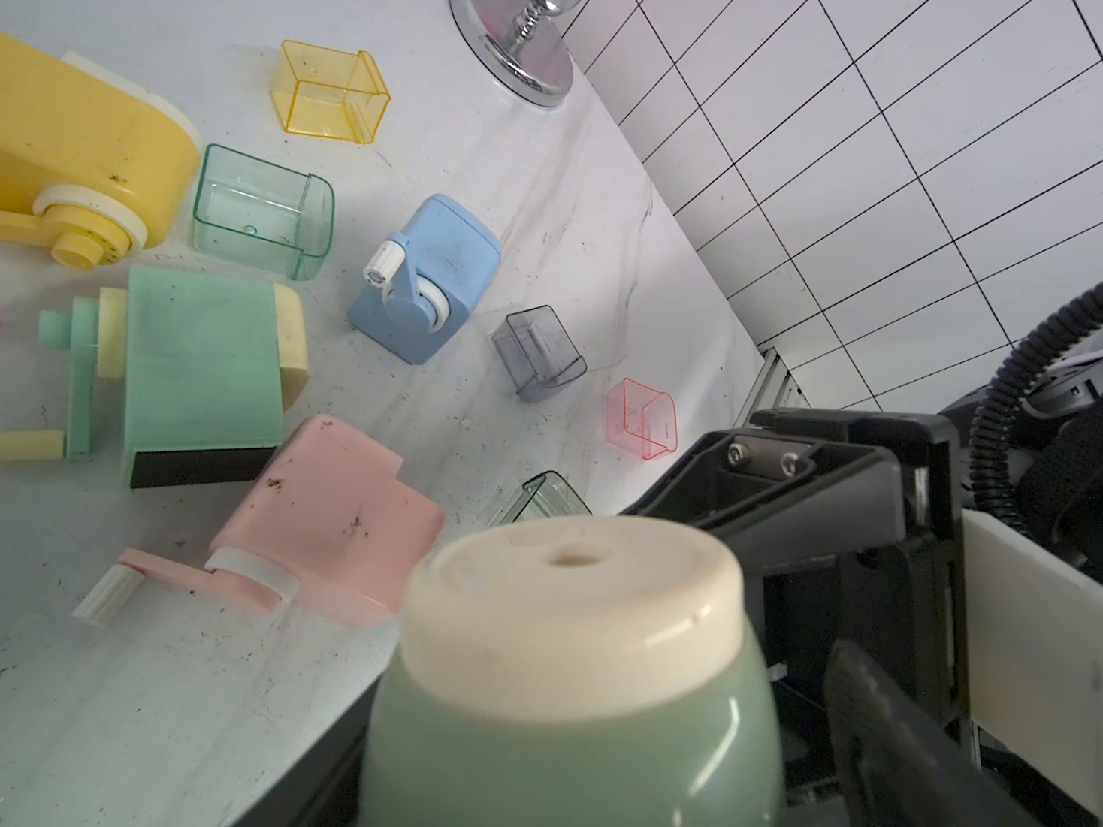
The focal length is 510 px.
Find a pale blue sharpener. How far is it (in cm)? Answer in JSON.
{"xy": [431, 268], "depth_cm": 27.4}
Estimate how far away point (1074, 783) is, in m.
0.11
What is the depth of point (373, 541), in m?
0.22
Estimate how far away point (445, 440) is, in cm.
32.9
